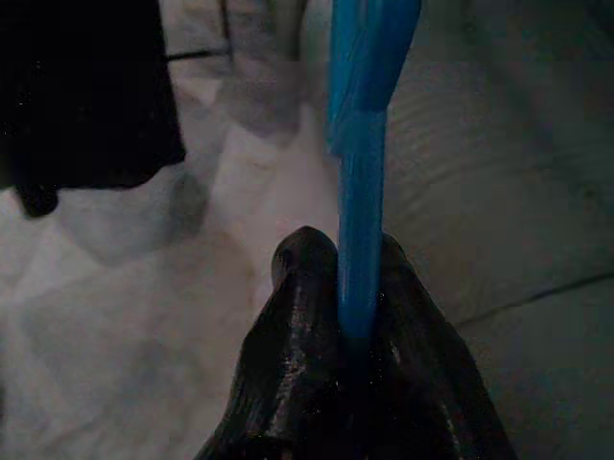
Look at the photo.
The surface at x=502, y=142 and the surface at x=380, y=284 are 417 mm apart.
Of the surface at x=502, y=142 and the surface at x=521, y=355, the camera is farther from the surface at x=502, y=142.
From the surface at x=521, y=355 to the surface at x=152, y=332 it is 597 mm.
